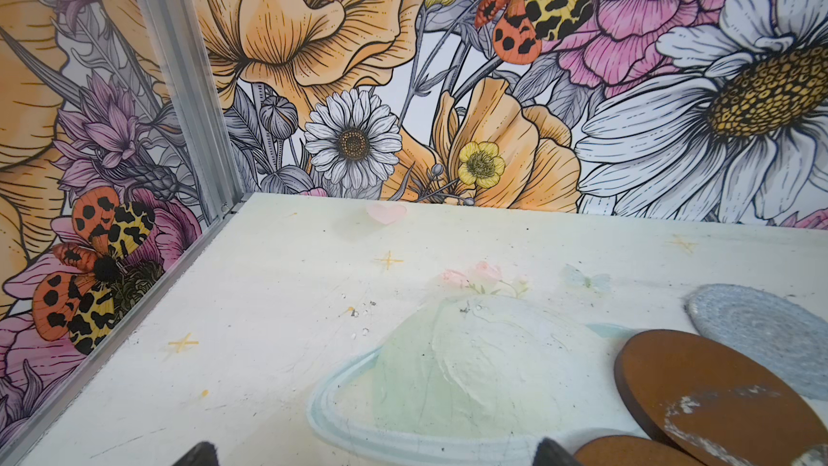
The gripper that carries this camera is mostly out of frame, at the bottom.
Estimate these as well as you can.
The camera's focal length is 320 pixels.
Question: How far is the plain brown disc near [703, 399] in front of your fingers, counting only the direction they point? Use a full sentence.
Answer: The approach depth from the fingertips to the plain brown disc near [703, 399] is about 0.09 m.

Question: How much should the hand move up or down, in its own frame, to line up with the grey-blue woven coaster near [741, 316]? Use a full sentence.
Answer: In the gripper's frame, the vertical correction needed to align with the grey-blue woven coaster near [741, 316] is 0.06 m down.

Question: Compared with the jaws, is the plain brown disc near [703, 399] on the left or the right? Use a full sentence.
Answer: For alignment with the plain brown disc near [703, 399], the direction of travel is right.

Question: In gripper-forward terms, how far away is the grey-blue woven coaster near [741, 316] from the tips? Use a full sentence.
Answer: The grey-blue woven coaster lies ahead of the gripper tips, along the gripper axis, by 0.16 m.

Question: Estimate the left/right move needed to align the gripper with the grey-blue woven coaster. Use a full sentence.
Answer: With respect to the gripper tips, the lateral displacement of the grey-blue woven coaster is 0.31 m right.

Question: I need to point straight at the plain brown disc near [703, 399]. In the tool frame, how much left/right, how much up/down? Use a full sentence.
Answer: The sideways and vertical offset from the gripper's axis to the plain brown disc near [703, 399] is 0.22 m right and 0.07 m down.

